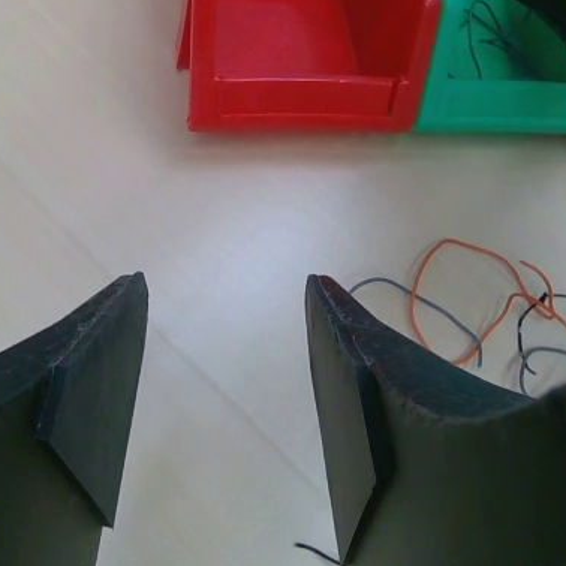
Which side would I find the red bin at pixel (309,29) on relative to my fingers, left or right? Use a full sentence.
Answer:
Relative to the end effector, the red bin at pixel (309,29) falls on the right.
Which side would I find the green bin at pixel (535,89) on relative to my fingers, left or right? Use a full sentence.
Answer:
Relative to the end effector, the green bin at pixel (535,89) falls on the right.
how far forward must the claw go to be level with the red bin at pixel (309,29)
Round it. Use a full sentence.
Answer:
Along the gripper's pointing direction, the red bin at pixel (309,29) lies ahead of the fingertips by 23 centimetres.
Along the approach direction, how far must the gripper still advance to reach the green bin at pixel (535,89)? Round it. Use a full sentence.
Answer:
In the pointing direction, the distance still to close between the jaws and the green bin at pixel (535,89) is 17 centimetres.
